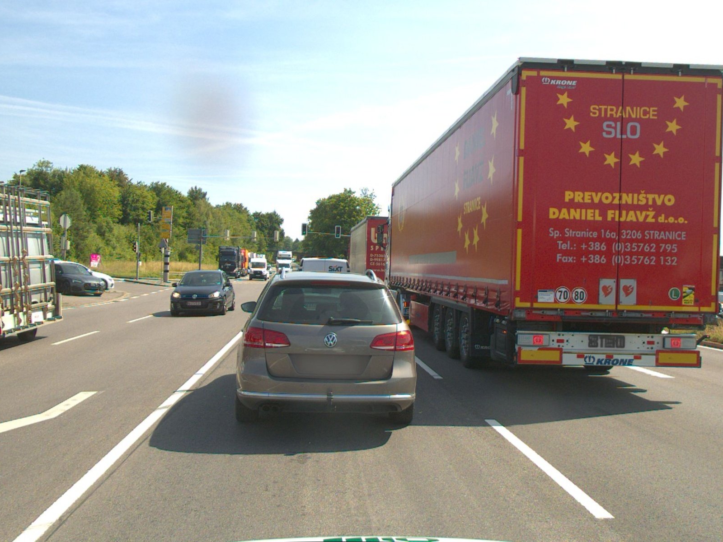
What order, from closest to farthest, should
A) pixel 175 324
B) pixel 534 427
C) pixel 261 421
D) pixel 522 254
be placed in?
1. pixel 261 421
2. pixel 534 427
3. pixel 522 254
4. pixel 175 324

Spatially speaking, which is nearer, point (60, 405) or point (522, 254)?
point (60, 405)

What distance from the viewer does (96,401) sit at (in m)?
8.34

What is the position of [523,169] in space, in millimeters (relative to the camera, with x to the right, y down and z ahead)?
(1963, -1173, 8855)

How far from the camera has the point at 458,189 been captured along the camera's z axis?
1240 cm

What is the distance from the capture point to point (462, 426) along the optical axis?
7036 mm

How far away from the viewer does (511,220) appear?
9.15 meters

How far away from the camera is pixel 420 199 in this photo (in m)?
16.8

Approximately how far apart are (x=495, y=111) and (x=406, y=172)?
9.01m

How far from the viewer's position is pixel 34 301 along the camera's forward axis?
14.8 metres

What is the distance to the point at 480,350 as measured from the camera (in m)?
11.3

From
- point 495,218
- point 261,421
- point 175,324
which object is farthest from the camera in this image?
point 175,324

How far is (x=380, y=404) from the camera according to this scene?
638cm

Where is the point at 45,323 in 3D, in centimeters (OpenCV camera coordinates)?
(-650, 102, 1488)

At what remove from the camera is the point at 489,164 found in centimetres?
1032

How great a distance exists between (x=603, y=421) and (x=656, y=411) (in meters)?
1.14

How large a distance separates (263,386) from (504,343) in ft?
13.8

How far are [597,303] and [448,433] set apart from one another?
302 centimetres

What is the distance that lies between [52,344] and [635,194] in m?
11.1

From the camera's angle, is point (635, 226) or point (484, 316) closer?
point (635, 226)

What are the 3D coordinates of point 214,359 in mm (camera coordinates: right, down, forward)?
(-2416, 1393, 11952)

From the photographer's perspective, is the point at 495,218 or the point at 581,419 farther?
the point at 495,218

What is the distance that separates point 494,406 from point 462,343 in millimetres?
3920
